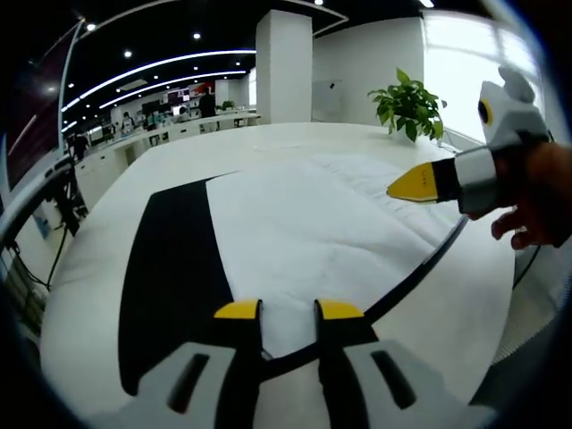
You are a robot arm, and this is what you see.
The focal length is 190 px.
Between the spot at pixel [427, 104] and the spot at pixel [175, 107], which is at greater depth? the spot at pixel [175, 107]
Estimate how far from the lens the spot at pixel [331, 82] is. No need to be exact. 2.72 m
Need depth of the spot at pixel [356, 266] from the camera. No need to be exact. 0.14 m
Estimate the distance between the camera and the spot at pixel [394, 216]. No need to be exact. 0.20 m
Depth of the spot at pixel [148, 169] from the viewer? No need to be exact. 0.42 m
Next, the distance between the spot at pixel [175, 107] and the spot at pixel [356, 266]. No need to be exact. 4.96 m
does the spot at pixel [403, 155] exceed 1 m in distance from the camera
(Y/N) N
